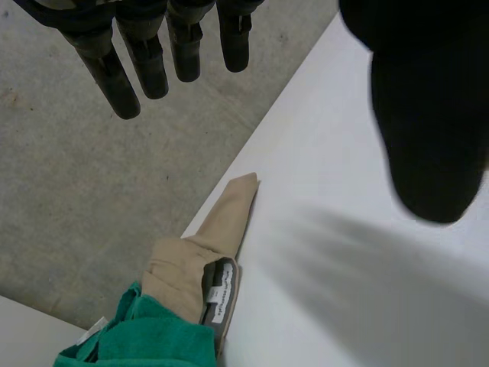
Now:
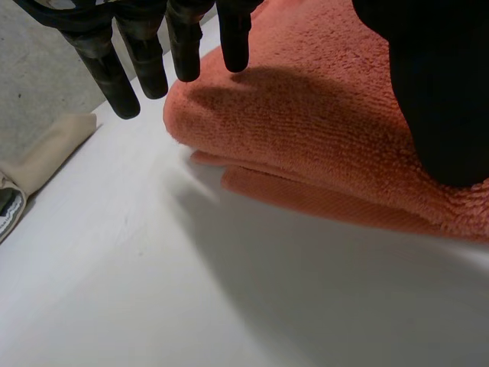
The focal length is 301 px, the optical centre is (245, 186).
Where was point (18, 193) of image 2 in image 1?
[227, 261]
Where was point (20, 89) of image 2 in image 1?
[167, 172]
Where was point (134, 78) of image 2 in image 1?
[254, 133]
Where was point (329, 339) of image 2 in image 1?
out of view
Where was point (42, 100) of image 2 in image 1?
[184, 176]
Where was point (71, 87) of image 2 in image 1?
[204, 158]
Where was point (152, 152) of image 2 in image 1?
[378, 187]
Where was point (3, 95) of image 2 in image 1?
[156, 180]
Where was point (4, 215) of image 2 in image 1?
[219, 284]
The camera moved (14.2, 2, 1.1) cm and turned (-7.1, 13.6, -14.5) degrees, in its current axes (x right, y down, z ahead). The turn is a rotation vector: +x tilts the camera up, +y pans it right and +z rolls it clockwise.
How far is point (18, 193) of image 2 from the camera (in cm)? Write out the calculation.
Same point in image 1: (227, 261)
Lens distortion: small
Without the rotation = (227, 261) rotated by (7.1, -13.6, 14.5) degrees = (140, 209)
Parallax in x = 140 - 18 = 122 px
Pixels from centre = 140 - 245 = -105 px
Depth = (focal length * move right - pixels from centre * move ahead) / parallax = (301 * 14.2 - (-105) * 1.1) / 122 = (4274.2 - (-115.5)) / 122 = 4389.7 / 122 = 36.0 cm
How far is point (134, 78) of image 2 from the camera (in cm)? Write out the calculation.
Same point in image 1: (254, 133)
Lens distortion: small
Without the rotation = (254, 133) rotated by (7.1, -13.6, 14.5) degrees = (200, 87)
Parallax in x = 200 - 134 = 66 px
Pixels from centre = 200 - 245 = -45 px
Depth = (focal length * move right - pixels from centre * move ahead) / parallax = (301 * 14.2 - (-45) * 1.1) / 66 = (4274.2 - (-49.5)) / 66 = 4323.7 / 66 = 65.5 cm
